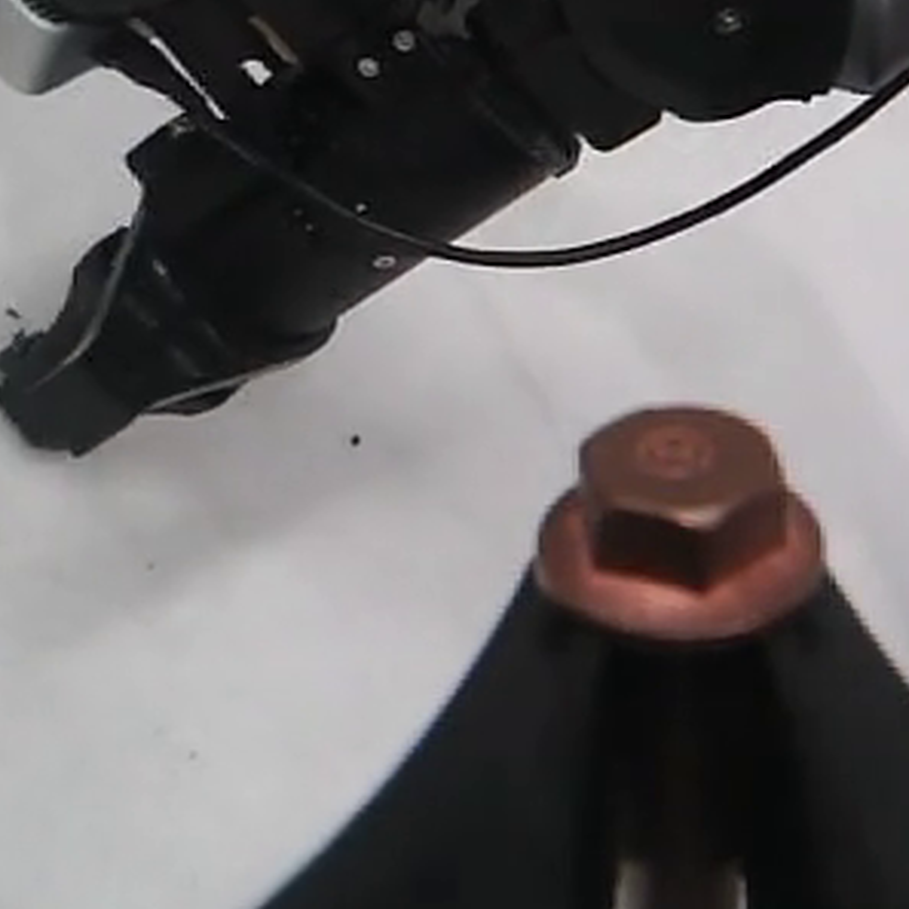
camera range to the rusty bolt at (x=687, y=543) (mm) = 96
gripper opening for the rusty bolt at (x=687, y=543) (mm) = 19
